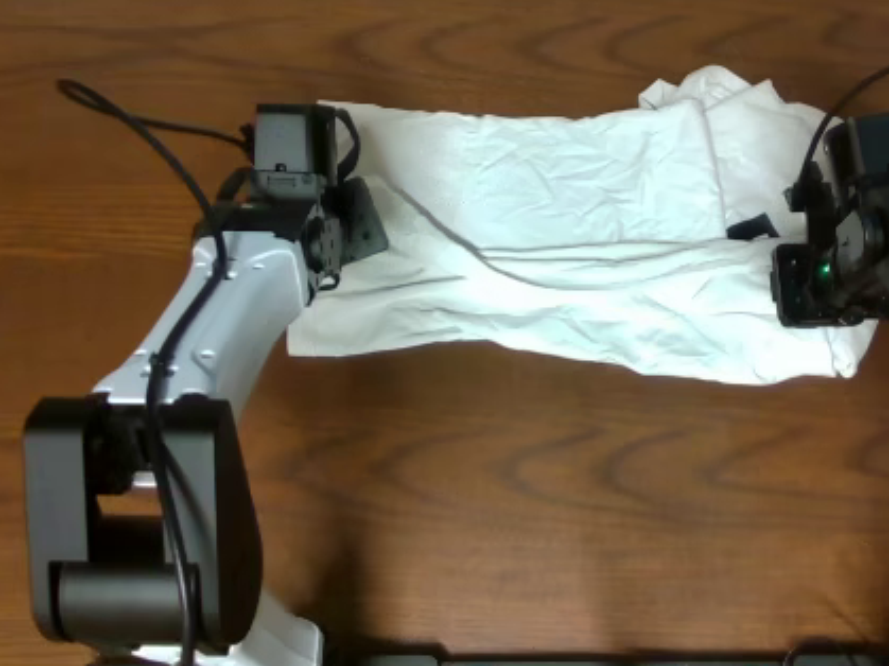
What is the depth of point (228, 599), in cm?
46.8
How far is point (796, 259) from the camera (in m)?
0.80
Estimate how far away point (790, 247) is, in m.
0.80
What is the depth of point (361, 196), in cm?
81.4
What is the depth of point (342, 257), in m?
0.82
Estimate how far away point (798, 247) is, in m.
0.80
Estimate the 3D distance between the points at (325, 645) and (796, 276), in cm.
46.3
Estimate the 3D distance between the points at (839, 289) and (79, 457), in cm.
54.3
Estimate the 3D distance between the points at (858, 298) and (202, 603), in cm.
51.8
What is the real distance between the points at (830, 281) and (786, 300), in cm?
4.4
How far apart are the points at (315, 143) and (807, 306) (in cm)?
40.7
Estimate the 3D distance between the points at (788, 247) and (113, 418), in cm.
53.2
